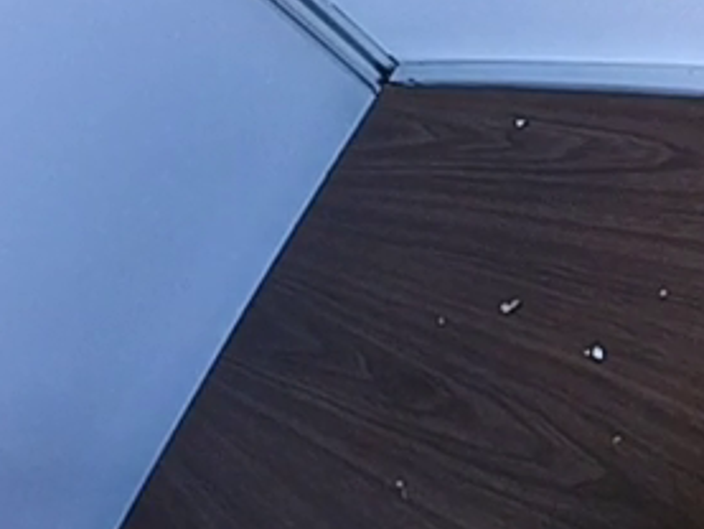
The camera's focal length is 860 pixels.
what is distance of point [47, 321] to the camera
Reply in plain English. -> 70.1 cm or so.
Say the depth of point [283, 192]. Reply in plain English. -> Roughly 80.1 cm.
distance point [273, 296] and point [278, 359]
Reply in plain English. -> Looks like 7.3 cm.
